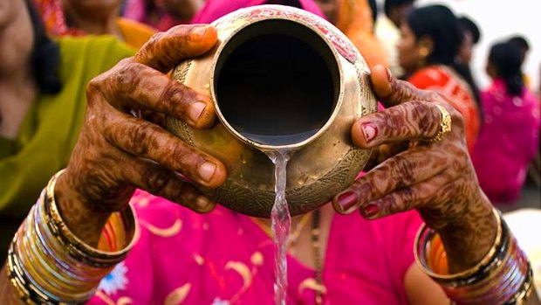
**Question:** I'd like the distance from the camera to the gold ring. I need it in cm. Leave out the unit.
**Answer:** 76.8

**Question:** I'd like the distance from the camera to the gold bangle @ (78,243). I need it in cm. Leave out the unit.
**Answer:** 82.0

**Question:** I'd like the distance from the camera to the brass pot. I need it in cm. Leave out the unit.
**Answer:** 74.7

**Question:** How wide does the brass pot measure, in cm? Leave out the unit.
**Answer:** 13.4

